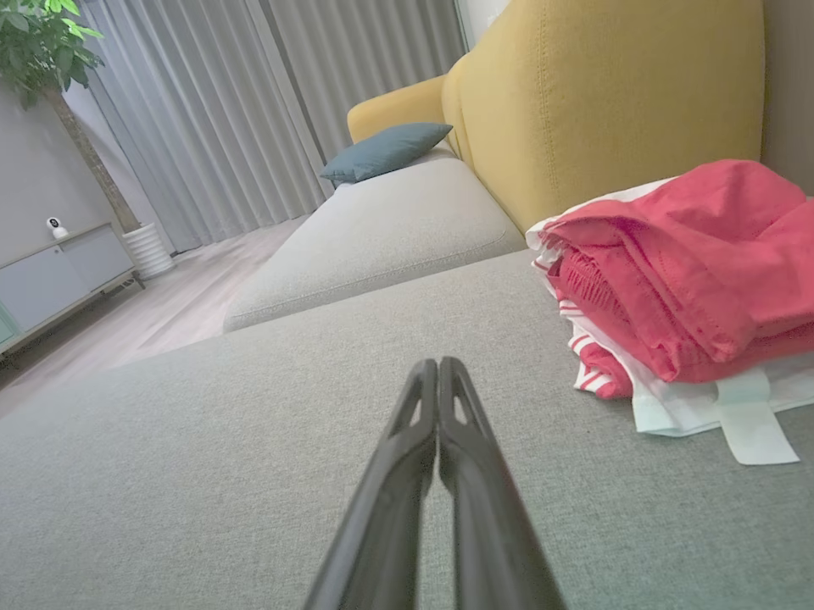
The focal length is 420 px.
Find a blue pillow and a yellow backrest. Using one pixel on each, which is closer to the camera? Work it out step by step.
Blue pillow: pixel (386, 151), depth ~ 167.8 cm
Yellow backrest: pixel (604, 91), depth ~ 50.5 cm
Depths: 50.5 < 167.8
Closer: yellow backrest
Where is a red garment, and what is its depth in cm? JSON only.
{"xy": [683, 261], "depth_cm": 18.3}
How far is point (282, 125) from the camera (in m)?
3.514
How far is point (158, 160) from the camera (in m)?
3.601
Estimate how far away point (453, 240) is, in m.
0.692
